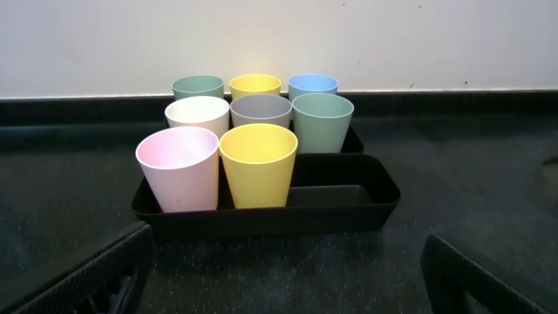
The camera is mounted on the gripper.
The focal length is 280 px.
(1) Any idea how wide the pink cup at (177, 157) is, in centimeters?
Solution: 6.5 centimeters
